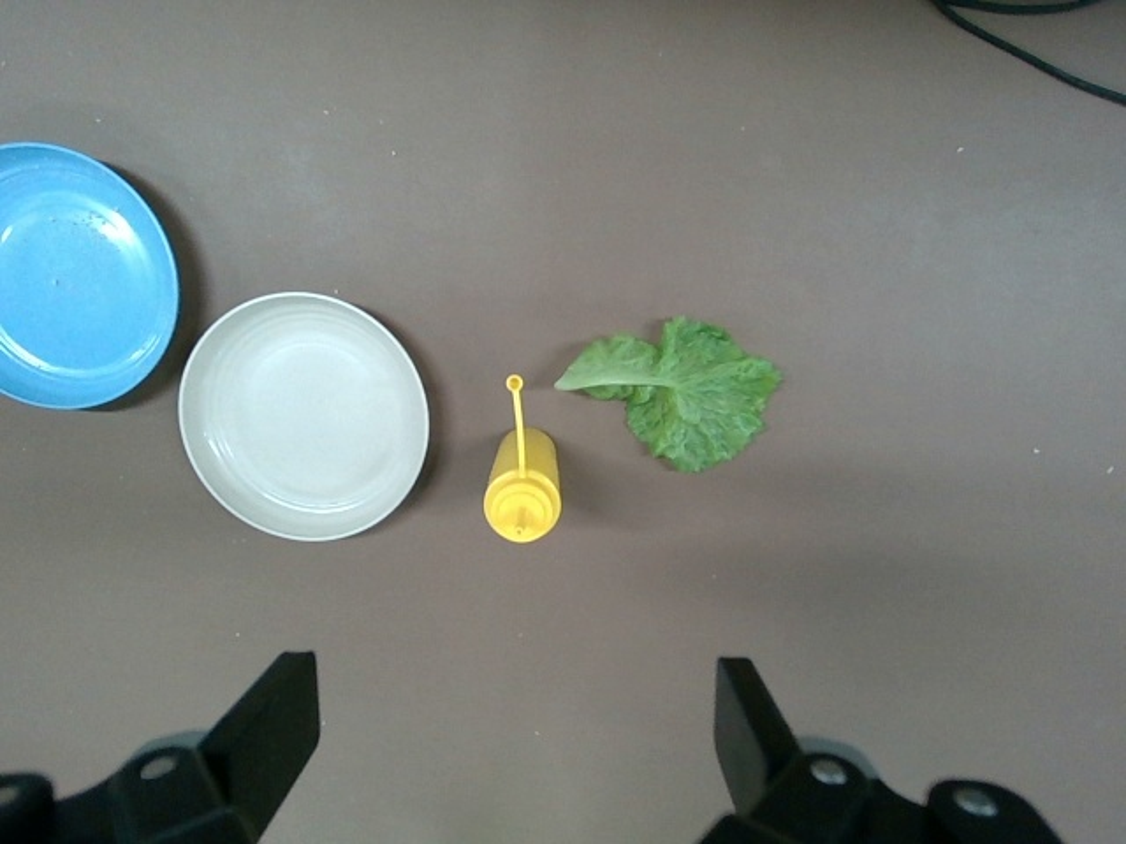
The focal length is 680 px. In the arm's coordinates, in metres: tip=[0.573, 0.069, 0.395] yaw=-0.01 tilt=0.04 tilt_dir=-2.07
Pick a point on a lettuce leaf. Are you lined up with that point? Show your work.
Lettuce leaf: at (694, 391)
Where the gripper would land: (559, 423)
Error right in the picture ~ 0.106 m
Error up in the picture ~ 0.027 m
Picture right, in the arm's axes = (cos(yaw), sin(yaw)) = (cos(-0.01), sin(-0.01)) = (1.000, -0.010)
Picture up, in the arm's axes = (-sin(yaw), cos(yaw)) = (0.010, 1.000)
Move = error right * picture right + error up * picture up = 0.106 * (1.000, -0.010) + 0.027 * (0.010, 1.000) = (0.106, 0.026) m
Goal = tip + move = (0.573, 0.069) + (0.106, 0.026) = (0.679, 0.095) m
Distance to move = sqrt(0.106**2 + 0.026**2) = 0.109 m
Lined up (within 0.02 m)? 0.109 >= 0.02, so no
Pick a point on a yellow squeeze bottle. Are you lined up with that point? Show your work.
Yellow squeeze bottle: at (521, 493)
Where the gripper would land: (559, 423)
Error right in the picture ~ -0.020 m
Error up in the picture ~ -0.019 m
Picture right, in the arm's axes = (cos(yaw), sin(yaw)) = (cos(-0.01), sin(-0.01)) = (1.000, -0.010)
Picture up, in the arm's axes = (-sin(yaw), cos(yaw)) = (0.010, 1.000)
Move = error right * picture right + error up * picture up = -0.020 * (1.000, -0.010) + (-0.019) * (0.010, 1.000) = (-0.020, -0.019) m
Goal = tip + move = (0.573, 0.069) + (-0.020, -0.019) = (0.553, 0.050) m
Distance to move = sqrt((-0.020)**2 + (-0.019)**2) = 0.028 m
Lined up (within 0.02 m)? 0.028 >= 0.02, so no
